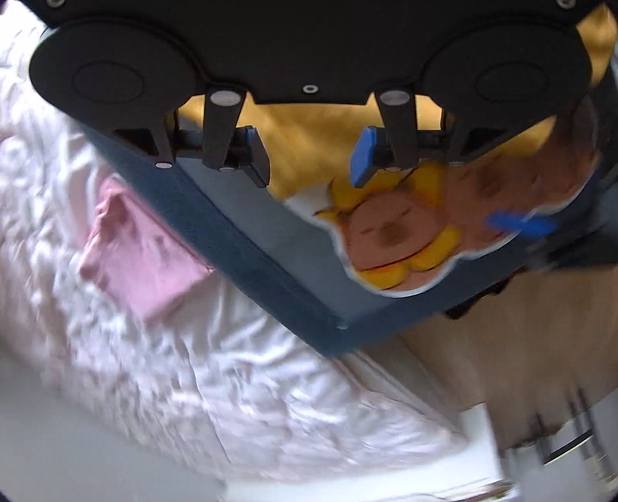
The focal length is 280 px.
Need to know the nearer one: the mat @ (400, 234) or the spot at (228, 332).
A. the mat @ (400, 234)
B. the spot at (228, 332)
A

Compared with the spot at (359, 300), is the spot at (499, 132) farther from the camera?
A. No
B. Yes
A

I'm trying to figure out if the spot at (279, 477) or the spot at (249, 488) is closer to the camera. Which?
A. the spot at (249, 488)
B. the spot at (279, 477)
B

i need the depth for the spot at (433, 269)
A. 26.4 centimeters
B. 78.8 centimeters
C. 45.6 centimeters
A

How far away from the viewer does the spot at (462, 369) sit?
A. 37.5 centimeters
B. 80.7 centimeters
B

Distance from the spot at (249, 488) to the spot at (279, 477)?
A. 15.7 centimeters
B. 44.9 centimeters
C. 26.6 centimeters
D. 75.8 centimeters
B

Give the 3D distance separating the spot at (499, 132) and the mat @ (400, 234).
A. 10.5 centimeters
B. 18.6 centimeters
B

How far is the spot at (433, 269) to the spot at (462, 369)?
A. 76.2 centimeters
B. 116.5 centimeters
A

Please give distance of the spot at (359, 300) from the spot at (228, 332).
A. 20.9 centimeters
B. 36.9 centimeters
A

